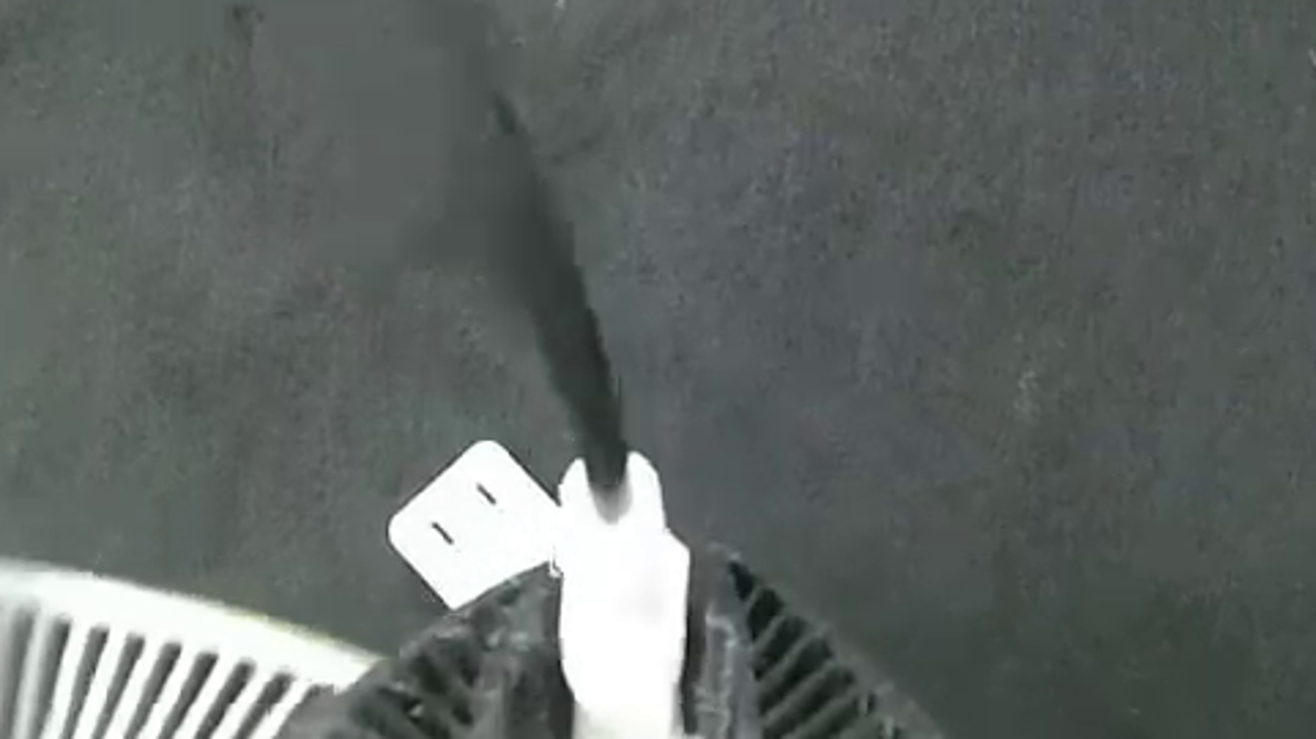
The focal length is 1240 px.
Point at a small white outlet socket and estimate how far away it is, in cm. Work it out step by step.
Pixel: (474, 518)
Edges: (424, 580), (534, 481)
Size in pixels = sqrt((534 - 424)**2 + (580 - 481)**2) = 148 px
True size ~ 3.2 cm
Distance = focal length * true size / size in pixels = 1240 * 3.2 / 148 = 26.8 cm
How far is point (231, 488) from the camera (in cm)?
26.9
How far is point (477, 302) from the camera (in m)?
0.278
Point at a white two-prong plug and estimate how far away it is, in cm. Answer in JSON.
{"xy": [619, 636], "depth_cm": 12.3}
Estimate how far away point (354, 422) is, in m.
0.272
